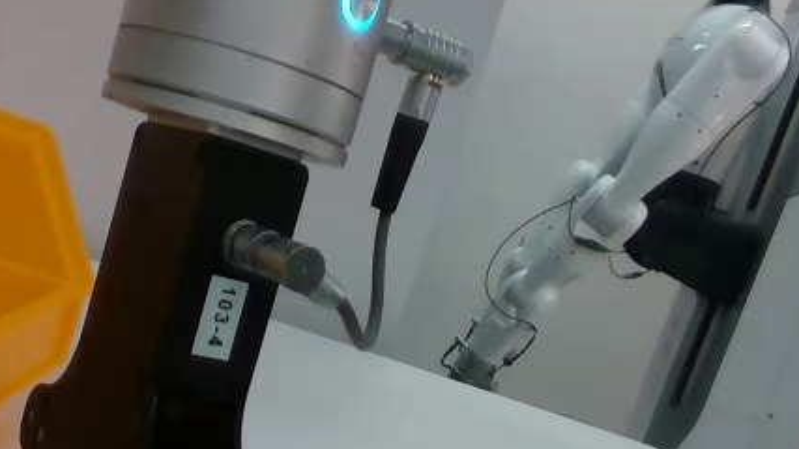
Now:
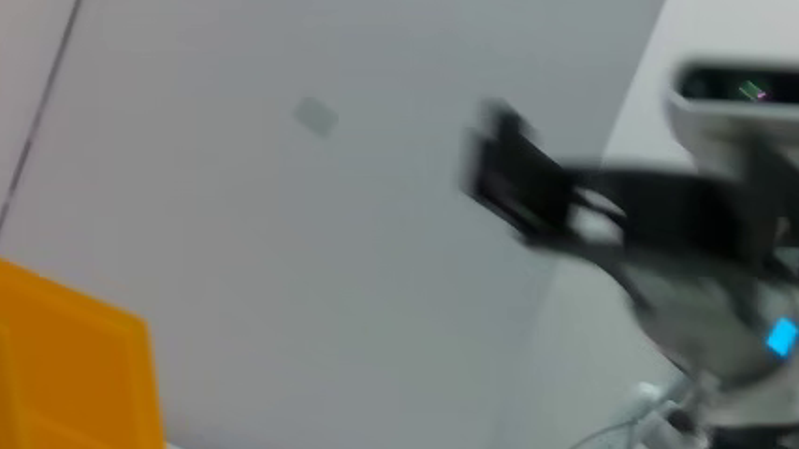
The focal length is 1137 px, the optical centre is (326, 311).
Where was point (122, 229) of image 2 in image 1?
[20, 33]
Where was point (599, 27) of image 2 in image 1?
out of view
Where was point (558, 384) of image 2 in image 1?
[495, 169]
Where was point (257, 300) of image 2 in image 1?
hidden
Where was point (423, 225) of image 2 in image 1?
hidden
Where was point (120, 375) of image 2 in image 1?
[29, 188]
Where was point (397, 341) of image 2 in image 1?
hidden
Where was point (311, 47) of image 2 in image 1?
out of view
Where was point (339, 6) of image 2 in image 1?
out of view
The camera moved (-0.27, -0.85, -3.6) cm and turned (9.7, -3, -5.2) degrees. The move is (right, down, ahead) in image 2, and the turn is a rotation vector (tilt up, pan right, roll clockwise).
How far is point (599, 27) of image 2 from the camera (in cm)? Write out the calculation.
Same point in image 1: out of view, so can't triangulate
Estimated depth ≈ 78.6 cm
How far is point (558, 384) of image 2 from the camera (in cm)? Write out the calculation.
Same point in image 1: (495, 169)
Lens distortion: small
Corrected for the turn = (495, 169) rotated by (-9.7, 3, 5.2) degrees = (559, 380)
Disparity in y = 380 − 384 = -4 px, too small to triangulate
Estimated depth ≈ 246.4 cm
